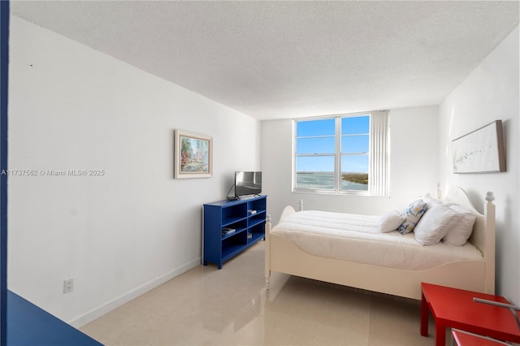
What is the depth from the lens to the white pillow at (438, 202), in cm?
272.3
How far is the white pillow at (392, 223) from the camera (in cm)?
267.6
